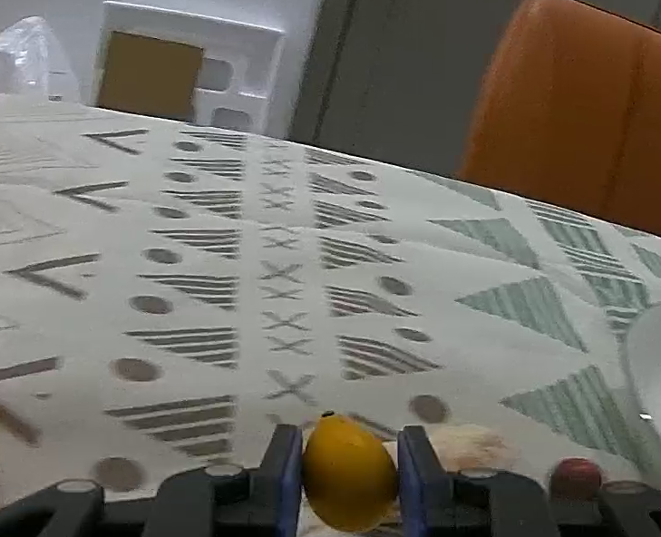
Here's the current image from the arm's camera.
Q: Does the photo show an orange chair? Write 1 for yes and 0 for no.
A: 1
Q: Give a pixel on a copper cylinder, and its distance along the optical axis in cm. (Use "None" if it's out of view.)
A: None
